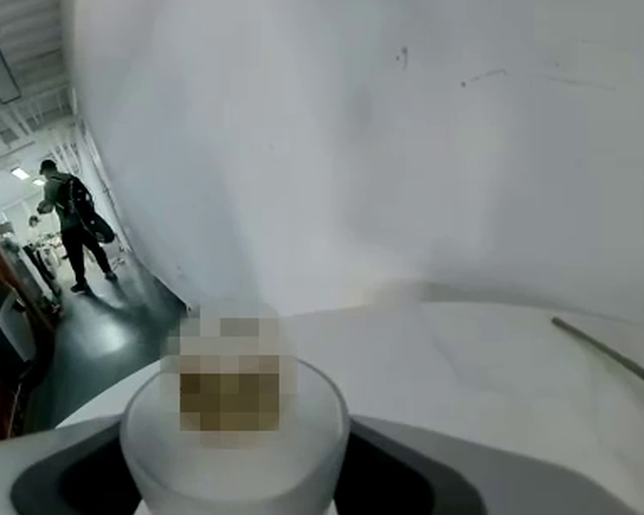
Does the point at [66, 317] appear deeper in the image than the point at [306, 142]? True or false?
True.
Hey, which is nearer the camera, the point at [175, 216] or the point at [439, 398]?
point at [439, 398]
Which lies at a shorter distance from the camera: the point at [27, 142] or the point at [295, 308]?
point at [295, 308]
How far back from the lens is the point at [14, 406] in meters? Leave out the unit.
0.658
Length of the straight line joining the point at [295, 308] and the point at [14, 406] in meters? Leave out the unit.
1.983
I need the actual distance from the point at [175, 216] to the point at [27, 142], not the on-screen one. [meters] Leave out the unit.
4.492
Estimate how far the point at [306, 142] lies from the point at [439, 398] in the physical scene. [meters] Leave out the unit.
0.354
